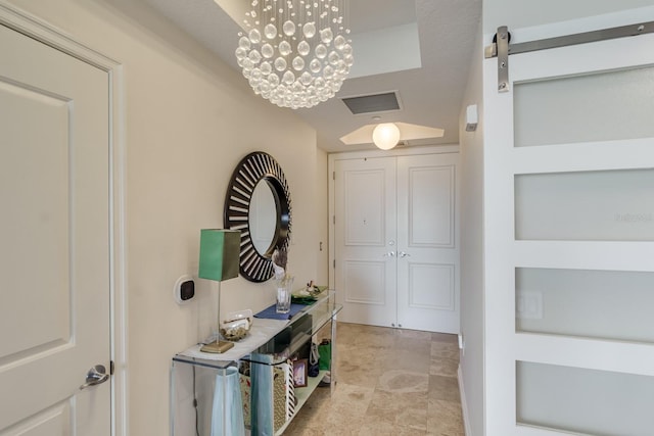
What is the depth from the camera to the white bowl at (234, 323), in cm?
172.9
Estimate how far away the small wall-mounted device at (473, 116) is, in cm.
168.4
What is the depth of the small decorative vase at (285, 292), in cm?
220.9
